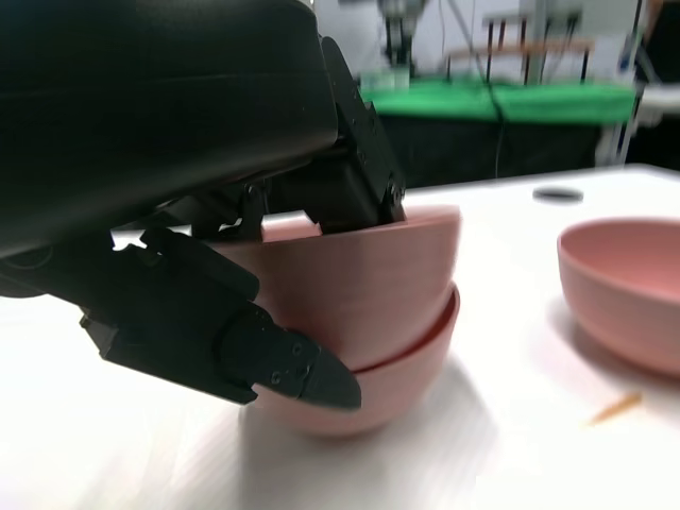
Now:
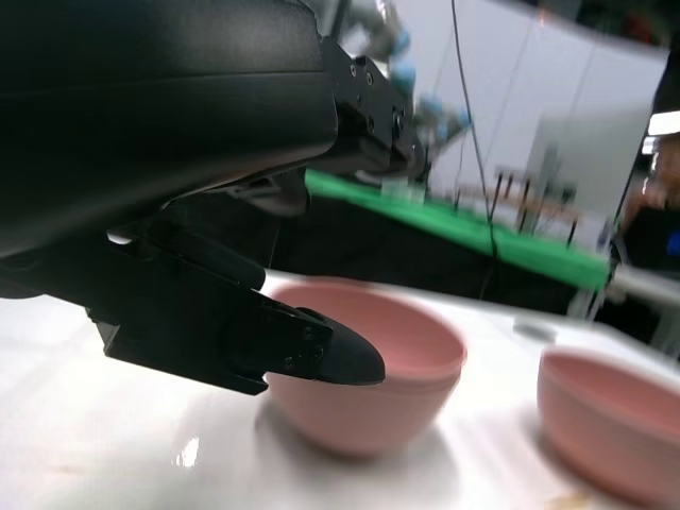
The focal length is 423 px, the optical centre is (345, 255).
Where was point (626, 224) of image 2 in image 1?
[649, 33]
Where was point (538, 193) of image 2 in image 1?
[538, 30]
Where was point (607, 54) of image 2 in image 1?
out of view
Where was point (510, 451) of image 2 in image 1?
[543, 359]
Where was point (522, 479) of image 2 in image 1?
[560, 393]
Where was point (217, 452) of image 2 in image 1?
[200, 470]
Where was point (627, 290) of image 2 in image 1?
[661, 109]
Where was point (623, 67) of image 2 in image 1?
out of view
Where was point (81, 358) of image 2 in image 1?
[47, 398]
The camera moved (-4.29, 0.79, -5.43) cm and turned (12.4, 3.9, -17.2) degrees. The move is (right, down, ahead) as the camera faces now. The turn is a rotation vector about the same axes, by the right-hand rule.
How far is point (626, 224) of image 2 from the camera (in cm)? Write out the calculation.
In image 1: (649, 33)
Lens distortion: small
Without the rotation = (649, 33) rotated by (-12.4, -3.9, 17.2) degrees = (624, 228)
Disparity in y = 228 - 224 = 4 px, too small to triangulate
Depth ≈ 160.1 cm
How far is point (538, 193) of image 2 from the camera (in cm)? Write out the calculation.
In image 1: (538, 30)
Lens distortion: small
Without the rotation = (538, 30) rotated by (-12.4, -3.9, 17.2) degrees = (531, 195)
Disparity in x = 531 - 538 = -7 px, too small to triangulate
Depth ≈ 174.2 cm
